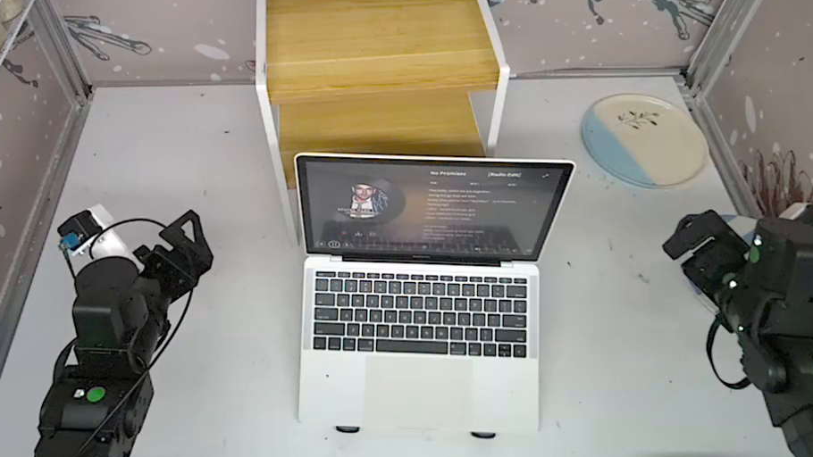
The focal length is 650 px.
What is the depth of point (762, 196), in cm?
109.6
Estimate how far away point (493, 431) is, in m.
0.82
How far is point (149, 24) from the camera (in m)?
1.18
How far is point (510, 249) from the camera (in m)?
0.89
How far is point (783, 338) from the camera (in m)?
0.54
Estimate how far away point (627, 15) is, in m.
1.21
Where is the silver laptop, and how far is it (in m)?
(420, 277), 0.841 m
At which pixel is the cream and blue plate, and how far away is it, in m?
(641, 139), 1.136 m
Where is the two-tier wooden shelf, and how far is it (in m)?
(343, 68), 0.785 m
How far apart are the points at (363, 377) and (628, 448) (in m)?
0.34
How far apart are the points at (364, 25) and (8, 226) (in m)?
0.66
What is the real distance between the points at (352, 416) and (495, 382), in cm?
18.7
